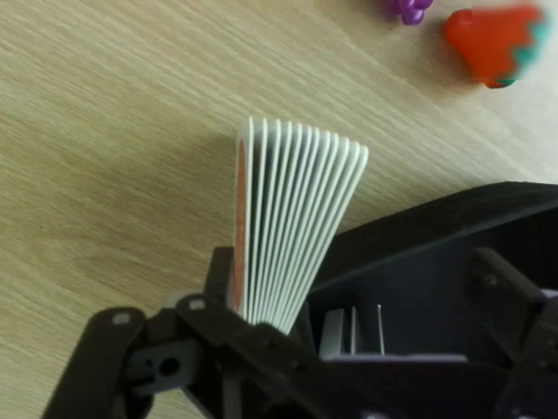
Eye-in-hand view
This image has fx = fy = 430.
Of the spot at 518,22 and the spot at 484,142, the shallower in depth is the spot at 518,22.
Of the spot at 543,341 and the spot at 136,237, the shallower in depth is the spot at 543,341.
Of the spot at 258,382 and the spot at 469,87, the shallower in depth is the spot at 258,382.
